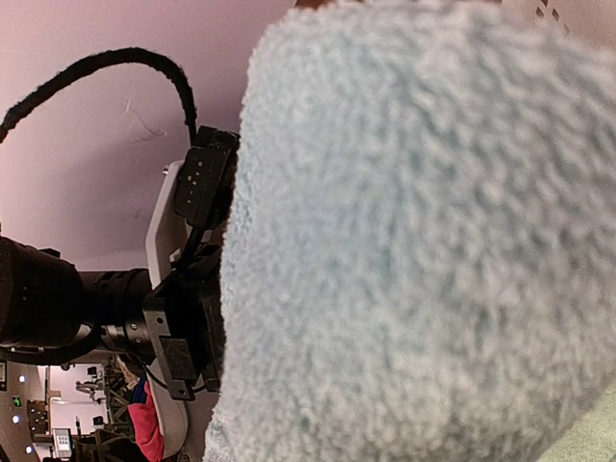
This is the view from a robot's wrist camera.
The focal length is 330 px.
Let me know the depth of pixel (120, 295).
175mm
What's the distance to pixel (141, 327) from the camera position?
170mm
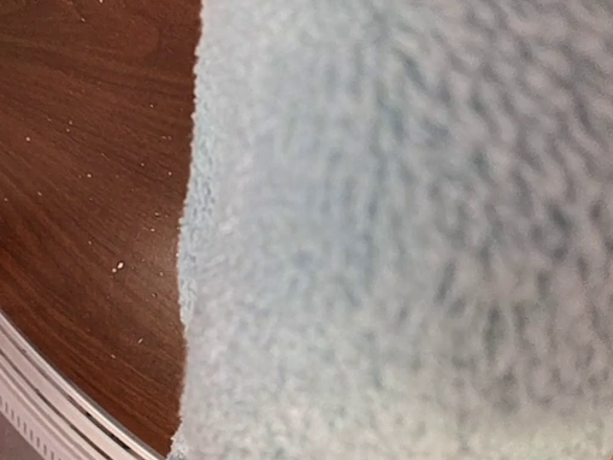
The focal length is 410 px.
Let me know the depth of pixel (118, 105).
239mm
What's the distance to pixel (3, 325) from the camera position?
310mm
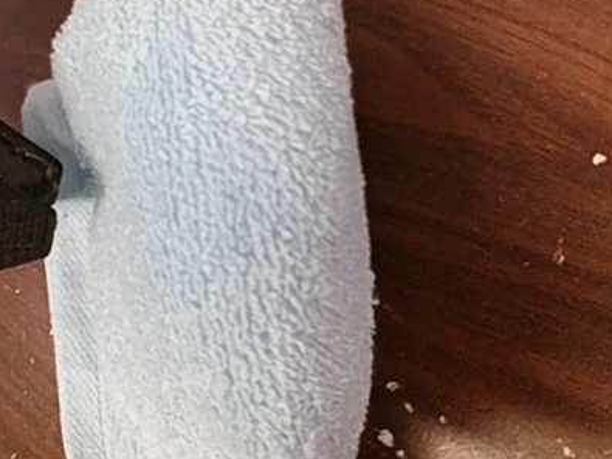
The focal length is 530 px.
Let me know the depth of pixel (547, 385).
121mm
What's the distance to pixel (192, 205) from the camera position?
81mm
